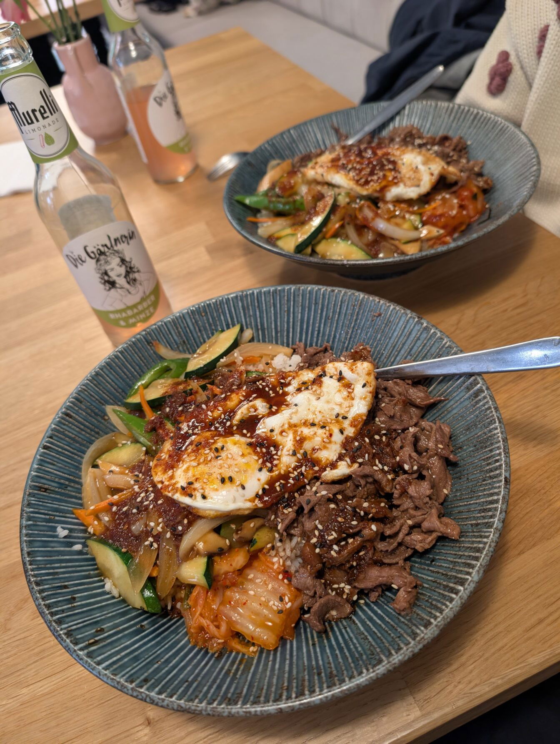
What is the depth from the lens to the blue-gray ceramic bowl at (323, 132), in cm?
45.6
